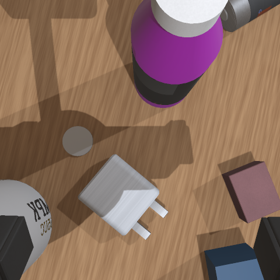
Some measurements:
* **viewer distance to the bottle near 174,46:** 133 mm.
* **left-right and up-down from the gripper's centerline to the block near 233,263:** Right 61 mm, down 84 mm.
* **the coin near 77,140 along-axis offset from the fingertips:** 118 mm.
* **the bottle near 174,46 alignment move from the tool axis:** Right 14 mm, up 69 mm.
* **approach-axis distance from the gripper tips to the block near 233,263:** 45 mm.
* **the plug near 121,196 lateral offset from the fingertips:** Left 21 mm.
